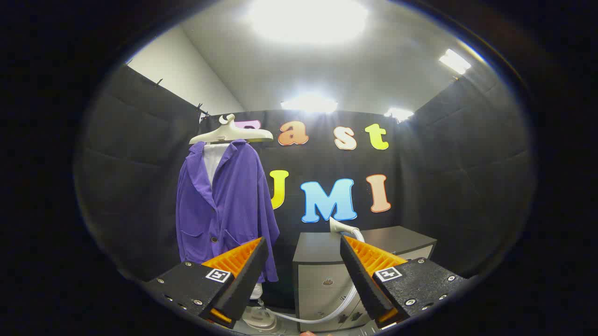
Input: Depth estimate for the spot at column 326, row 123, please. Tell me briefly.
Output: Looks like 1.155 m.
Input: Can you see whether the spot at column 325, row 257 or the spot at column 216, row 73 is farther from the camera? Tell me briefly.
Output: That's the spot at column 216, row 73.
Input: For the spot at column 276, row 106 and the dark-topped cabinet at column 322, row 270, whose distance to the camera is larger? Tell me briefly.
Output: The spot at column 276, row 106, by depth.
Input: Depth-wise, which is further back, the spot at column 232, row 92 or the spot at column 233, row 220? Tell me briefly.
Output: The spot at column 232, row 92, it's more distant.
